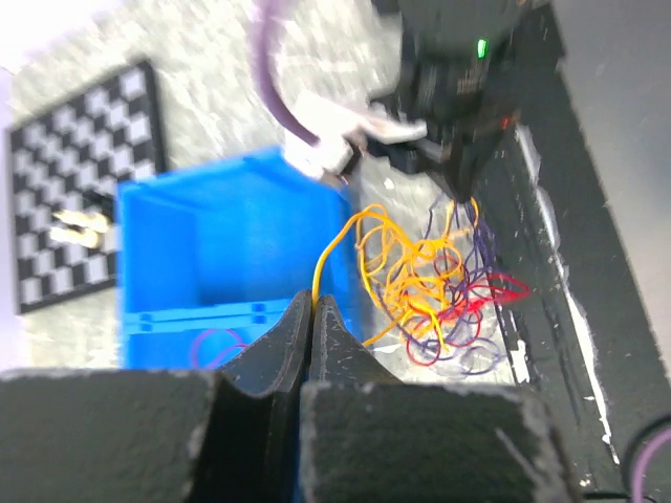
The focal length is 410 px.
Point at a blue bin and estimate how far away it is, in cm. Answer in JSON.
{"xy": [226, 236], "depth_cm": 52.1}
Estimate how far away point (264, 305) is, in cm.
36.8
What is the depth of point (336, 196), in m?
0.41
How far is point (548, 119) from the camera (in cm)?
39.4
